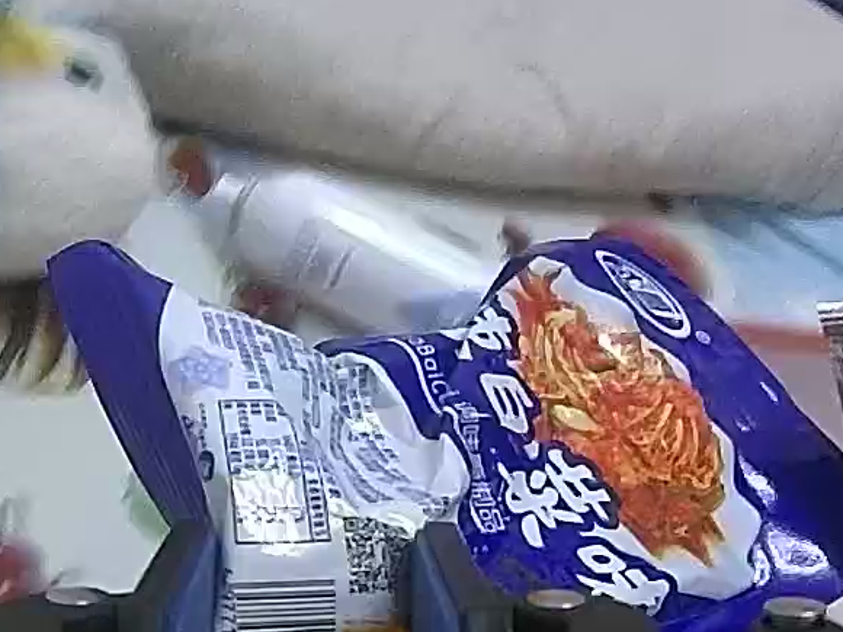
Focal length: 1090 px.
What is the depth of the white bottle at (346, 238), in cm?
53.6
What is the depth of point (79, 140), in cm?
44.9
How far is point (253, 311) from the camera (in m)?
0.541
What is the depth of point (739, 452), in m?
0.216
